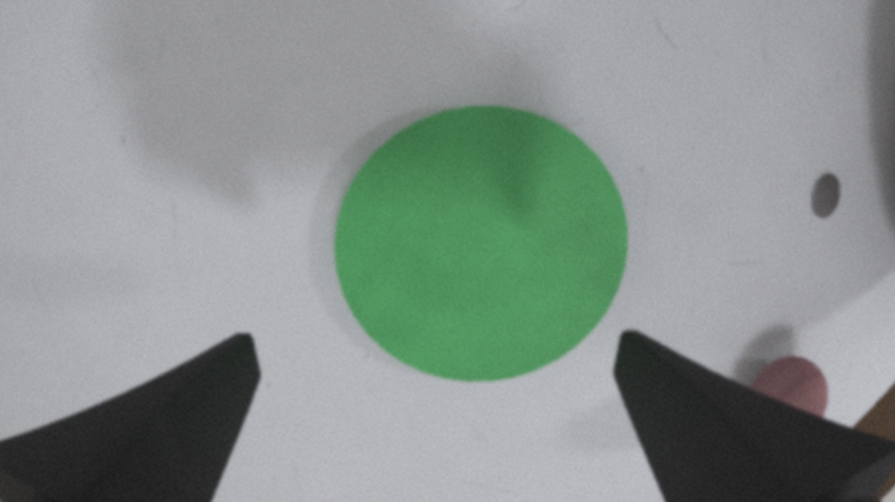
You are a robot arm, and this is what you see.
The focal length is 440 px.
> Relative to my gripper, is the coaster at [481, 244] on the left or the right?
right
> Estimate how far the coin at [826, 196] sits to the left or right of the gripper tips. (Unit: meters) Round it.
right by 0.17 meters
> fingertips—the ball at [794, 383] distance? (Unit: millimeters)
approx. 167 millimeters
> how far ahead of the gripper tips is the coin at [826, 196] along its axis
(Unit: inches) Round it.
approx. 2 inches
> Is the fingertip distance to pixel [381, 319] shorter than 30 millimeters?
no
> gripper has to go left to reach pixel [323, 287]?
yes
